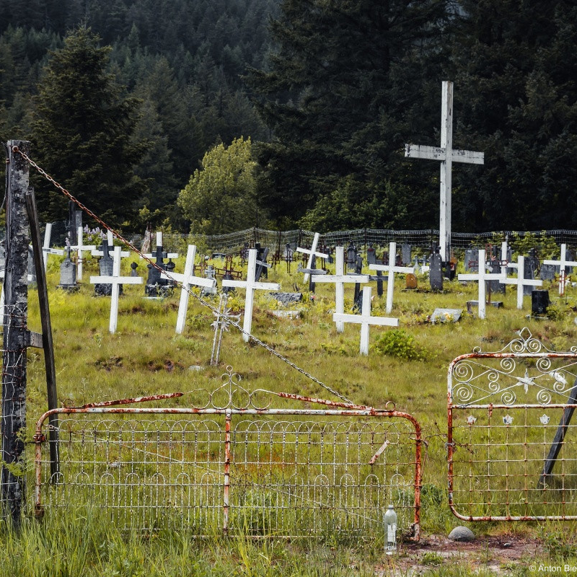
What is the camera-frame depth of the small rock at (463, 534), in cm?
735.2
